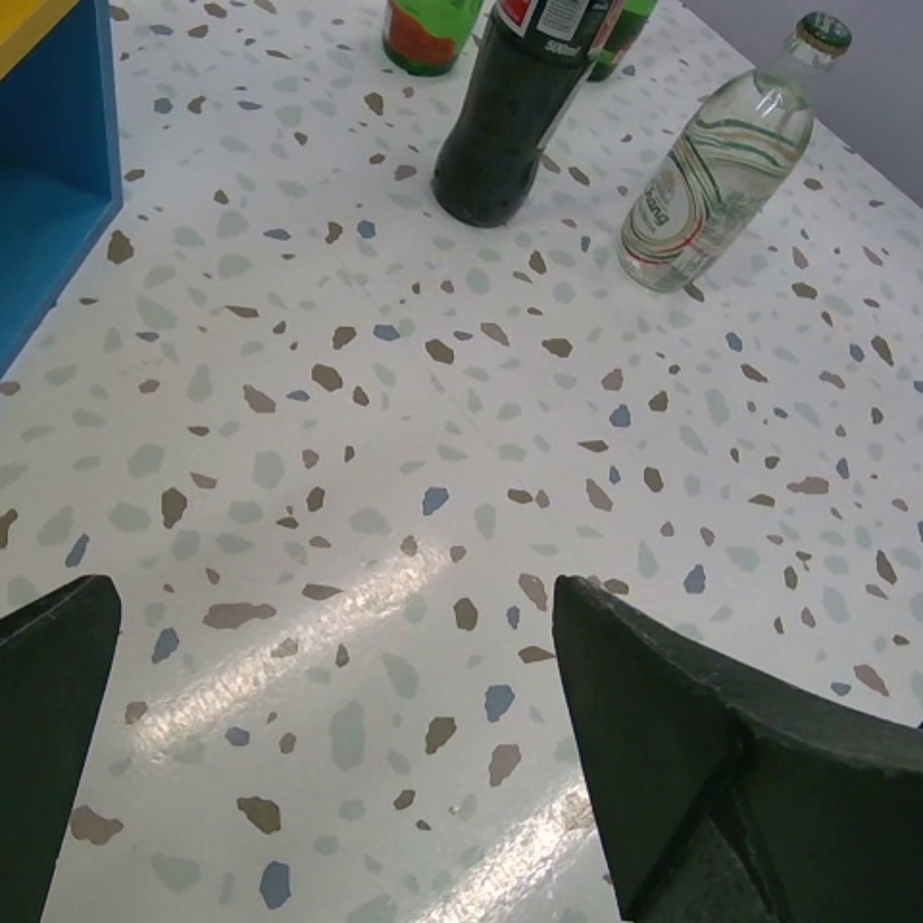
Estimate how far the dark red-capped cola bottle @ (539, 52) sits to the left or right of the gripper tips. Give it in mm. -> right 97 mm
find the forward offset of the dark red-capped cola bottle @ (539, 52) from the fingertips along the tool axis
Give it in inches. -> 13.3 in
